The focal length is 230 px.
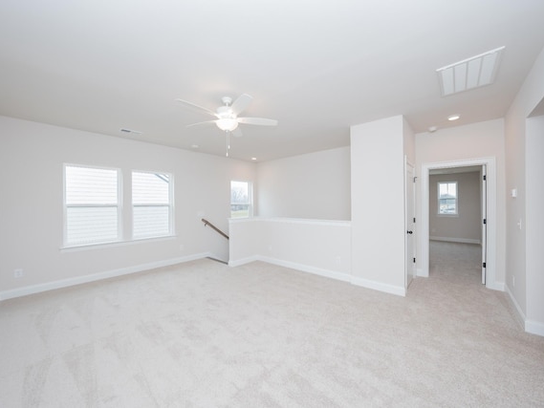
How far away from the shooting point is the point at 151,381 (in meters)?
1.80

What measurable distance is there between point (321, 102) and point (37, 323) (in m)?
4.30

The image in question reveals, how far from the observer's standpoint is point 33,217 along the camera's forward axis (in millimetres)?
3659

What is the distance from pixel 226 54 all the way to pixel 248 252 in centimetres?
411

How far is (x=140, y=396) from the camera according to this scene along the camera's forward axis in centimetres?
167

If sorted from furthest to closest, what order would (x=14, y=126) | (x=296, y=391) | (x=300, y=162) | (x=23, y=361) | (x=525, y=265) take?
(x=300, y=162), (x=14, y=126), (x=525, y=265), (x=23, y=361), (x=296, y=391)

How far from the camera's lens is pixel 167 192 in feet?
17.6

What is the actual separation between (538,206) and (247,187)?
19.9 feet

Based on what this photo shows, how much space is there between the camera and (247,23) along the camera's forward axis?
65.5 inches

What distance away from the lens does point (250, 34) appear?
1.77 meters

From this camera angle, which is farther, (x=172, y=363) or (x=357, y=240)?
(x=357, y=240)

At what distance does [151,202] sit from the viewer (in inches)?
199

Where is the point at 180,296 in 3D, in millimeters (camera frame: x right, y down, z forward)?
(-1359, 1372, 3444)

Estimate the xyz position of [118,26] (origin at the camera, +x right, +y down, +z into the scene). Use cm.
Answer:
(-112, -129, 169)

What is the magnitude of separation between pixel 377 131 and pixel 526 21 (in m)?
1.99

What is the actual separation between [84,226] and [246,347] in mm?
3821

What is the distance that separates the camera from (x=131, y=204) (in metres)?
4.72

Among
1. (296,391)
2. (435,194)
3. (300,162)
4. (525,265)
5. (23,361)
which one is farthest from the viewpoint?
(435,194)

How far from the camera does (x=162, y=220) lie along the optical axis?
5.22m

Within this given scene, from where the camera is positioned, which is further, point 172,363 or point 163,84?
point 163,84

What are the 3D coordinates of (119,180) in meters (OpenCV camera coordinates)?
(-3.01, -0.47, 4.60)

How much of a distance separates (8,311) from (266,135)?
14.7ft

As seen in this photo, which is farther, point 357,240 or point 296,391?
point 357,240
